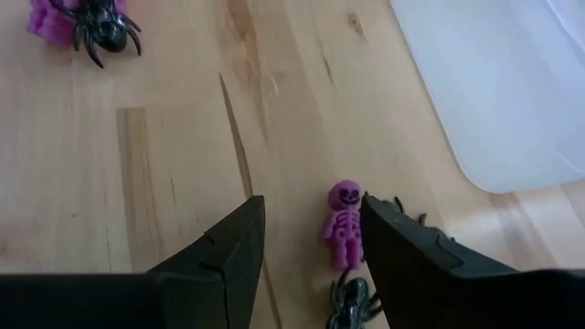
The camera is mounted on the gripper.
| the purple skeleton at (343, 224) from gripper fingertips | 13 mm |
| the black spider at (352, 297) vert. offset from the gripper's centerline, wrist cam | 30 mm down |
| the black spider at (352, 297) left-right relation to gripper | right |
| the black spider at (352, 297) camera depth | 111 mm |
